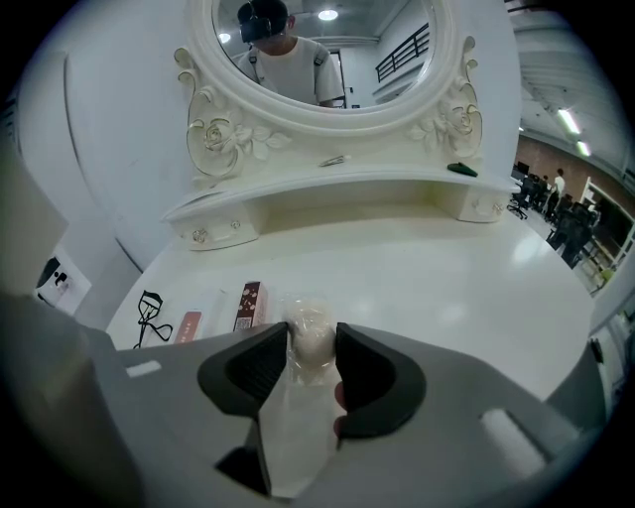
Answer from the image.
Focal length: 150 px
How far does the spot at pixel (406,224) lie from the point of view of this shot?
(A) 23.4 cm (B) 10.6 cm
A
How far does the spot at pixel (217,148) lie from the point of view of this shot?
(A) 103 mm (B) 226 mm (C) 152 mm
B
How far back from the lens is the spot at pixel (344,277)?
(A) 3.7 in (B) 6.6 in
B
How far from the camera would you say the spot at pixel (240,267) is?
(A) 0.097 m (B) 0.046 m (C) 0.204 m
C
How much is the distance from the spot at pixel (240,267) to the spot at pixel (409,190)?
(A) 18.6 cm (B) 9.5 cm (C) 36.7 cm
C
